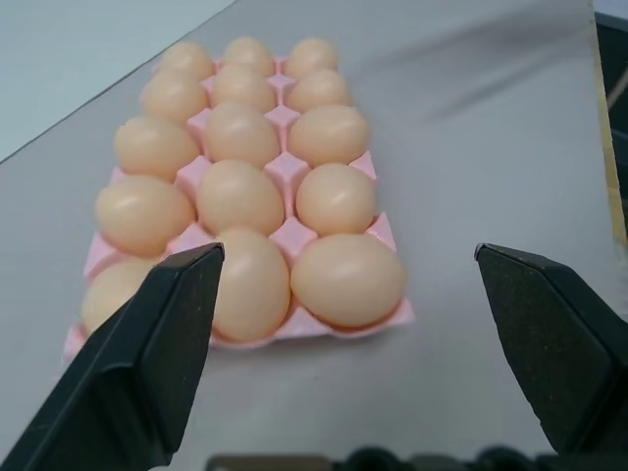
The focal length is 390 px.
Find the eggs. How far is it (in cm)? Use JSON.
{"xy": [347, 279], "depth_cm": 15.0}
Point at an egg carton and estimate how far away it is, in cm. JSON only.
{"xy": [291, 239], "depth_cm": 17.4}
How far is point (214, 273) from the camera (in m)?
0.094
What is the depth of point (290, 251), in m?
0.171
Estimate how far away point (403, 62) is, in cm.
34.2
